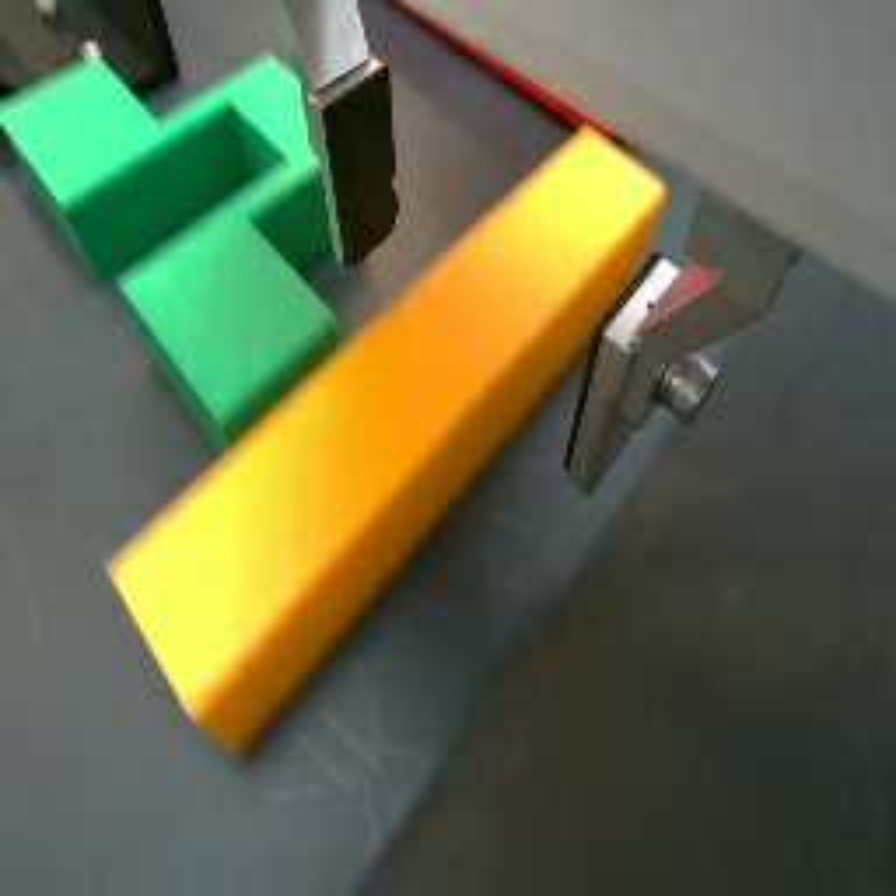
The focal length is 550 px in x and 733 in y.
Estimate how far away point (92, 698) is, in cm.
15.5
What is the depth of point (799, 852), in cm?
8.3
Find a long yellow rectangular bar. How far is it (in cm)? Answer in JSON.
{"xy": [253, 575], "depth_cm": 13.3}
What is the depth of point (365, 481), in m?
0.145
